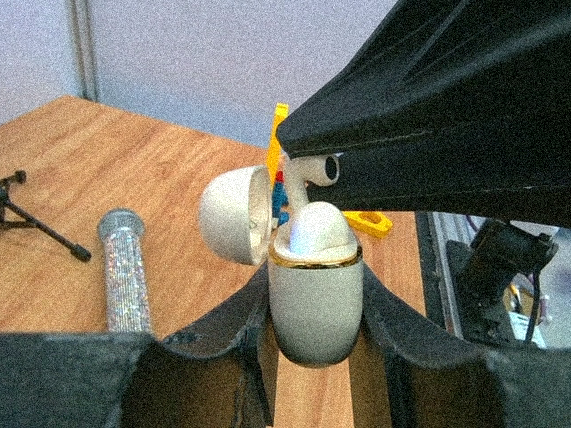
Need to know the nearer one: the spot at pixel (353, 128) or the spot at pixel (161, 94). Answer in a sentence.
The spot at pixel (353, 128) is closer to the camera.
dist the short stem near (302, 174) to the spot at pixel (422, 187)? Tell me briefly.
Estimated: 0.035 meters.
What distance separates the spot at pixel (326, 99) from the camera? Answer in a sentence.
It's roughly 0.111 meters from the lens.
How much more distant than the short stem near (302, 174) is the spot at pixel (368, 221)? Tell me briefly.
0.515 meters more distance.
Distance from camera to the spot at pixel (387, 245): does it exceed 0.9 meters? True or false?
False
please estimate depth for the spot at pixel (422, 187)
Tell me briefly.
Somewhere near 0.099 meters.
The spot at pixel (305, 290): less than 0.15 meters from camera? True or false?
True
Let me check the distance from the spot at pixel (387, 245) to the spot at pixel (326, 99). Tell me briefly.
Looks like 0.512 meters.
